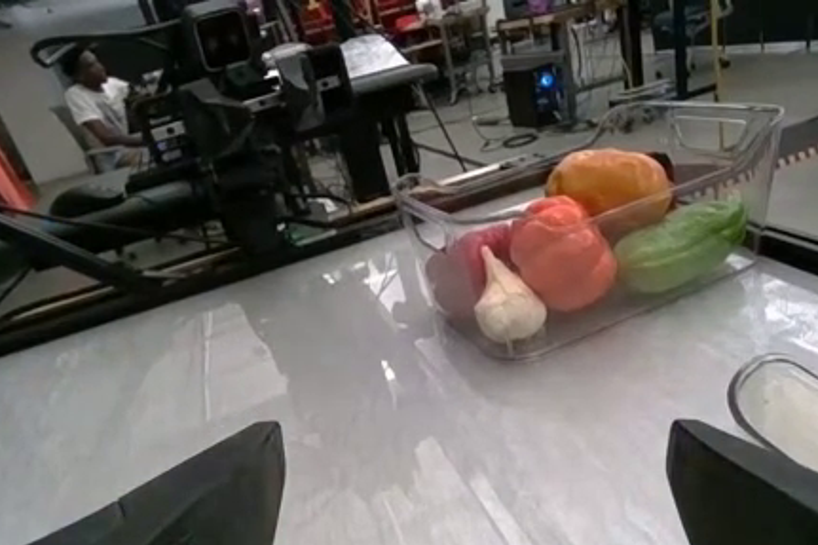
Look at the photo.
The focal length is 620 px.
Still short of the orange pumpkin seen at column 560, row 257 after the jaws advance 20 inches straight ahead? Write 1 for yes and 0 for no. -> 0
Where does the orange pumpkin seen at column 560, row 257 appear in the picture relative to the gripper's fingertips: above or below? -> above
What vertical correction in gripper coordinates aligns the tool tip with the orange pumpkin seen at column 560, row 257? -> down 3.3 centimetres
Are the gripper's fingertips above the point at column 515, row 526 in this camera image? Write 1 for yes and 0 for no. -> 1
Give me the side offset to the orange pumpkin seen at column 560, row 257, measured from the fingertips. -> right 8.4 centimetres
